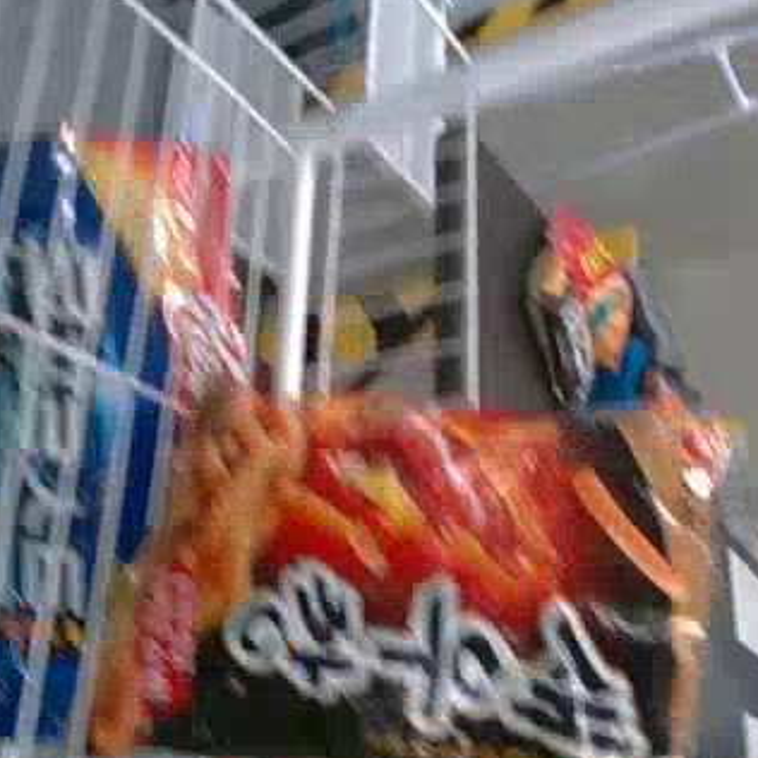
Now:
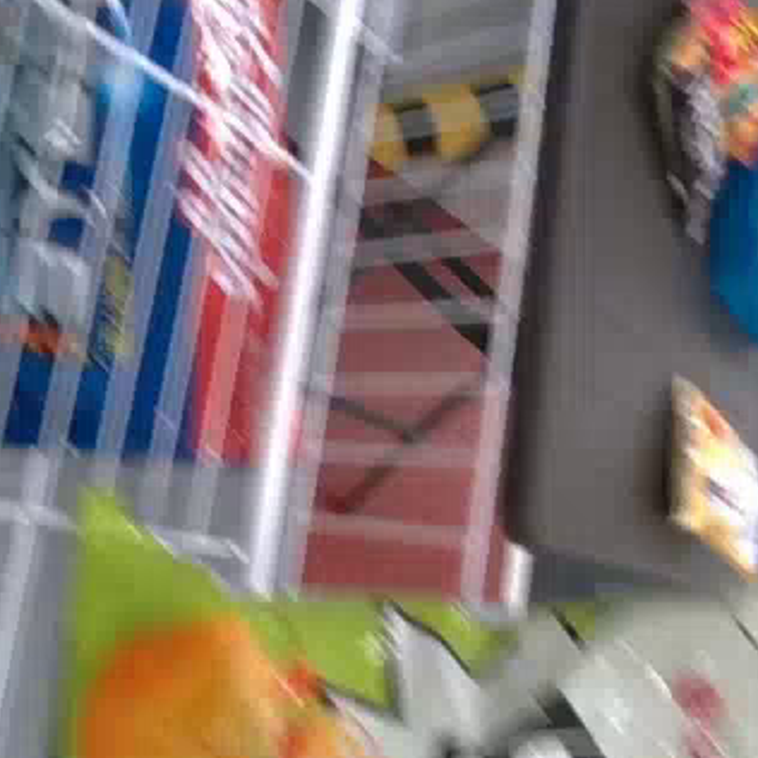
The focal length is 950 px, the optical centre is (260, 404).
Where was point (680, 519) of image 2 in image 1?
hidden
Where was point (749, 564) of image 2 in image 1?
hidden
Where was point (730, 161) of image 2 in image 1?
[598, 367]
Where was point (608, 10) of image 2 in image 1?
[482, 247]
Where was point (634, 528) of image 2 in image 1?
hidden
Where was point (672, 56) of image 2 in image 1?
[541, 283]
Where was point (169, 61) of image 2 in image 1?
[158, 378]
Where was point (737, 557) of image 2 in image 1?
hidden
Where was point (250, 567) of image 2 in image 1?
out of view
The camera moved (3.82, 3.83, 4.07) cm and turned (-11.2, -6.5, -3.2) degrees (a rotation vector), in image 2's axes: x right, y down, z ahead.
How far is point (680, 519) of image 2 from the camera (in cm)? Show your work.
Same point in image 1: hidden, so can't triangulate
Depth by eye ≈ 111.6 cm
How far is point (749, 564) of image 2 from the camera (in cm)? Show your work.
Same point in image 1: hidden, so can't triangulate
Depth by eye ≈ 121.1 cm
